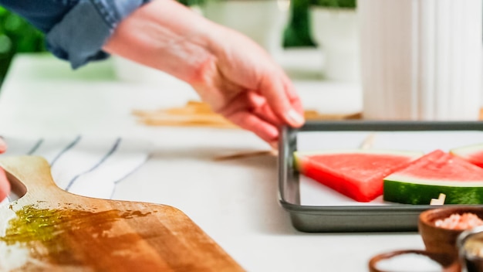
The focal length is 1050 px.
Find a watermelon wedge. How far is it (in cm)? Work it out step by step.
Position in the image: (352, 169)
Edge pixels: (297, 169), (422, 154)
Size in pixels = sqrt((422 - 297)^2 + (169 - 154)^2) = 126 px
Physical size: about 12.6 cm
Depth = focal length * physical size / size in pixels = 1050 * 12.6 / 126 = 105.0 cm
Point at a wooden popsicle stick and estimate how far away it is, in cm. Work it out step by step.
Position in the image: (247, 154)
Edge pixels: (213, 158), (278, 151)
Size in pixels = sqrt((278 - 213)^2 + (158 - 151)^2) = 65 px
Physical size: about 7.5 cm
Depth = focal length * physical size / size in pixels = 1050 * 7.5 / 65 = 121.2 cm
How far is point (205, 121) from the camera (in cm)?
135.5
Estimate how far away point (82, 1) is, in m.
1.186
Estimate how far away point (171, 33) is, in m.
1.218
